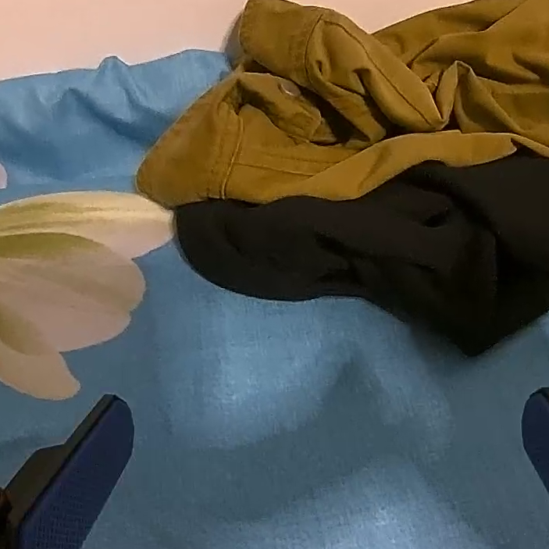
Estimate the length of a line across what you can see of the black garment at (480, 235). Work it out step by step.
Physical span ≈ 8.1 cm
Opposite edges: (475, 165), (490, 346)
Span in the image = √((490 − 475)² + (346 − 165)²) = 182 px
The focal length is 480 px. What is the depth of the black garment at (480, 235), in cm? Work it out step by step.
Distance from the camera = focal length × physical span / span in the image = 480 × 8.1 / 182 = 21.4 cm
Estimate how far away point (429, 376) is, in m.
0.199
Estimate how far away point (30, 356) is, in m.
0.181
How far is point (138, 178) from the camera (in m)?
0.231
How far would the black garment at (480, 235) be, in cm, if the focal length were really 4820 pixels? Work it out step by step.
Distance from the camera = focal length × physical span / span in the image = 4820 × 8.1 / 182 = 214.5 cm
